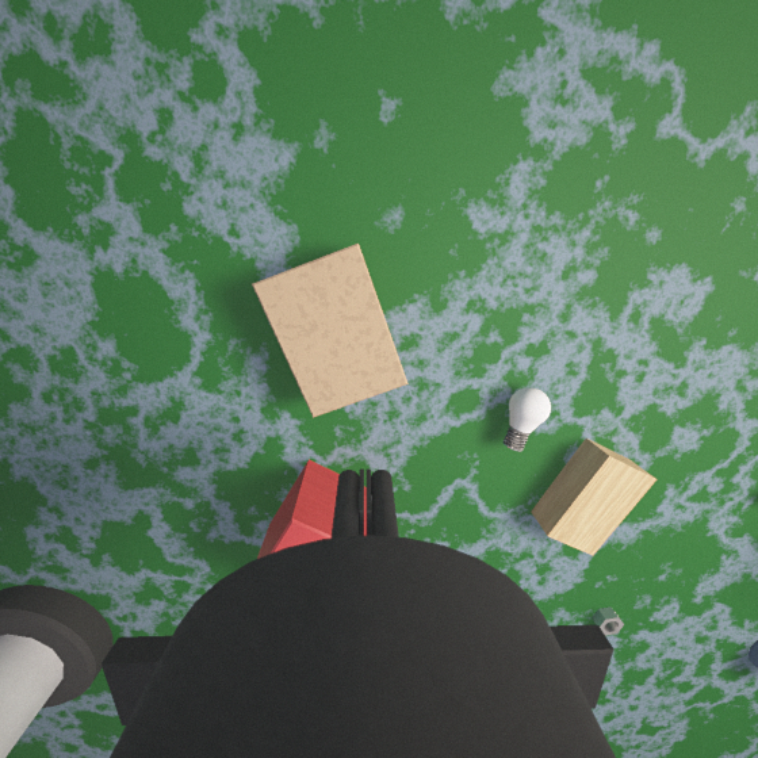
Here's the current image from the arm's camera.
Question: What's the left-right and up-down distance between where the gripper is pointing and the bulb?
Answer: Right: 9 centimetres and up: 1 centimetre.

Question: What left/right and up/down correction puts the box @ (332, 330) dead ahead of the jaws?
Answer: Left: 1 centimetre and up: 5 centimetres.

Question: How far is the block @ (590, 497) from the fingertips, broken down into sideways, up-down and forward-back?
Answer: Right: 13 centimetres, down: 5 centimetres and forward: 5 centimetres.

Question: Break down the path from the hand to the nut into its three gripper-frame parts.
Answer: Right: 17 centimetres, down: 16 centimetres and forward: 6 centimetres.

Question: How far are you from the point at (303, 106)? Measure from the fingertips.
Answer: ~17 centimetres.

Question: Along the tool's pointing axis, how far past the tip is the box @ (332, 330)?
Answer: ~4 centimetres.

